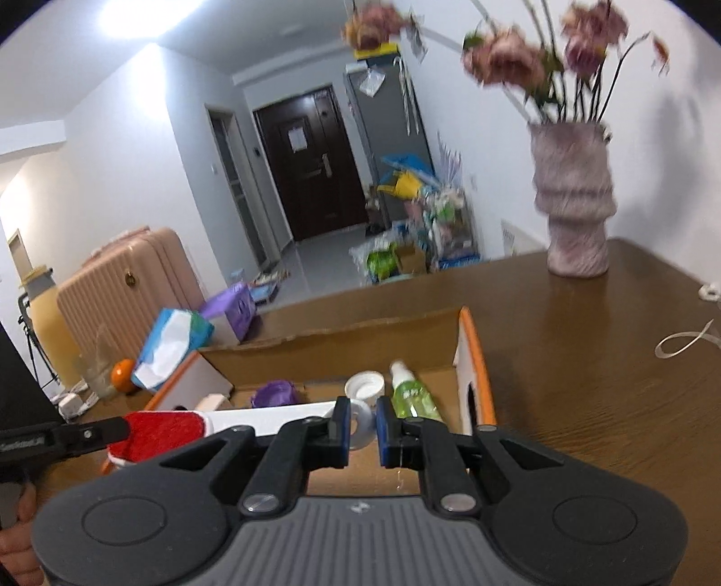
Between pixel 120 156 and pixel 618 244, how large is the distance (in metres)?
3.394

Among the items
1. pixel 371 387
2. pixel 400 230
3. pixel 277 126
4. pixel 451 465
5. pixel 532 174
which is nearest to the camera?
pixel 451 465

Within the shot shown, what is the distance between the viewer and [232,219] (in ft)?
10.254

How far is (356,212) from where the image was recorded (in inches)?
181.43

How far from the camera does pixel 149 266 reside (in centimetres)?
47.6

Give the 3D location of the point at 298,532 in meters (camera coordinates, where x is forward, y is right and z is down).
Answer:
(0.048, -0.011, 0.035)

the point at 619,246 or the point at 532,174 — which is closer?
the point at 619,246

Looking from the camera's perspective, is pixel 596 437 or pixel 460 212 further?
pixel 460 212

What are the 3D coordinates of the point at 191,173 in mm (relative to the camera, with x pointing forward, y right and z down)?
(2370, -1446, -1289)

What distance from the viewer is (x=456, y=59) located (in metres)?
1.146

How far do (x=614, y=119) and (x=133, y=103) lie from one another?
3290 millimetres

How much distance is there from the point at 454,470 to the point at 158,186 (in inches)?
121.29

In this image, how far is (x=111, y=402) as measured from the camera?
19.30 inches

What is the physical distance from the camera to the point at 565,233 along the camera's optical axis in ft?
1.382

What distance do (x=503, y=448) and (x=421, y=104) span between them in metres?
2.864

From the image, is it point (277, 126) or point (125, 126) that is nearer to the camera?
point (125, 126)

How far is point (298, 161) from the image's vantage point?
425.7cm

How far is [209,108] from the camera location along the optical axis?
9.017 ft

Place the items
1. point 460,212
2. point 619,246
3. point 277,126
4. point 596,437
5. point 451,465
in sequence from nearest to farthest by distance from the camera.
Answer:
point 451,465, point 596,437, point 619,246, point 460,212, point 277,126

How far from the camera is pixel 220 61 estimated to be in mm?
2733

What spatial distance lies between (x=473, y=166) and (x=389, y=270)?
3.668 ft

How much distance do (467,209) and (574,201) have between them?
5.416ft

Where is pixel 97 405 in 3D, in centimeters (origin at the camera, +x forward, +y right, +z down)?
(48.9, -51.6, 15.6)
